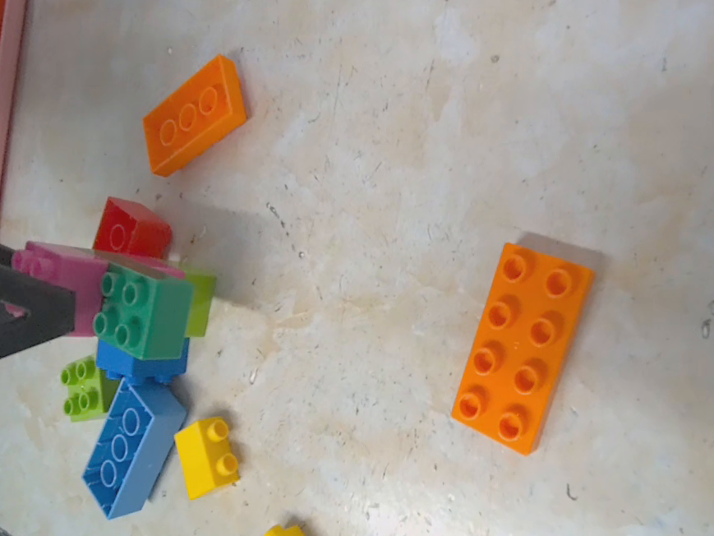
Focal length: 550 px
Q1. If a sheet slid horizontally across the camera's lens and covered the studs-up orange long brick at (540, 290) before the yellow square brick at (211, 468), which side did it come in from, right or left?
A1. right

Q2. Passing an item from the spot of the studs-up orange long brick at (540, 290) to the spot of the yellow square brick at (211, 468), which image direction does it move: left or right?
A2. left

